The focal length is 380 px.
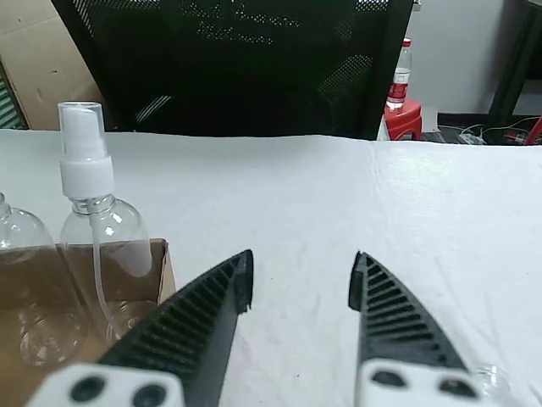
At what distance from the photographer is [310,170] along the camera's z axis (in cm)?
40.1

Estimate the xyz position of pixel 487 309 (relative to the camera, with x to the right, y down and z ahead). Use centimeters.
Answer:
(14.1, 7.2, 26.0)

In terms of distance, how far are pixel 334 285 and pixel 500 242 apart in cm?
14.7

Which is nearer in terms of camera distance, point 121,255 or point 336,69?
point 121,255

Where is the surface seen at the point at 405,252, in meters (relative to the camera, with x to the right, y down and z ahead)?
(0.100, 0.038, 0.304)

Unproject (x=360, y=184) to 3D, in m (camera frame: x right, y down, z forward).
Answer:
(0.080, -0.019, 0.380)

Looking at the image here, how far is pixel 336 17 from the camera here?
18.05 inches

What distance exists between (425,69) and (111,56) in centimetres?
166.1

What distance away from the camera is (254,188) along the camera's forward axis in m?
0.375

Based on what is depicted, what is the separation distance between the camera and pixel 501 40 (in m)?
1.771

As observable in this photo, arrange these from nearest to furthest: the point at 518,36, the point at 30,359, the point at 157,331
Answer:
the point at 157,331
the point at 30,359
the point at 518,36

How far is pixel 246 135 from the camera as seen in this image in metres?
0.610

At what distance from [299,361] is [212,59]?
1.394 feet

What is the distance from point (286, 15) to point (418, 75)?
63.00 inches

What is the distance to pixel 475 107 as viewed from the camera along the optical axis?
1.957 meters

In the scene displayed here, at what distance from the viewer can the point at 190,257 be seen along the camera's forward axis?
0.981 ft

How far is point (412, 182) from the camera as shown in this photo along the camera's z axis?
1.255 ft

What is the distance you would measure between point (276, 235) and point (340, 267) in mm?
61

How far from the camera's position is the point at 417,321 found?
0.319ft

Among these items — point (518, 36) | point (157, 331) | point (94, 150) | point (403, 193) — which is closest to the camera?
point (157, 331)

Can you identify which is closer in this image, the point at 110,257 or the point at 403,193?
the point at 110,257

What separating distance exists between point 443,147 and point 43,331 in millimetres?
412
